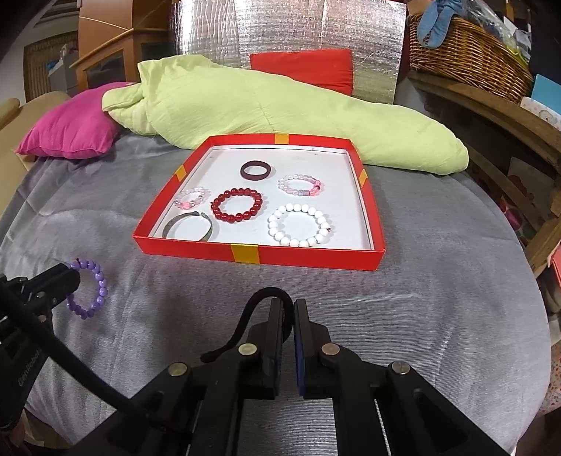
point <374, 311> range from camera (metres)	0.179
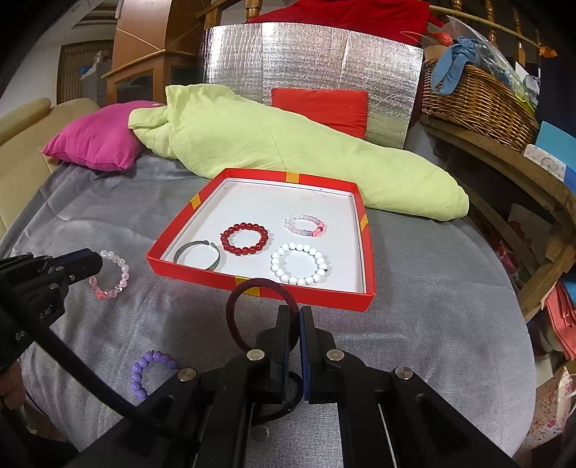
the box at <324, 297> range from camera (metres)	0.218
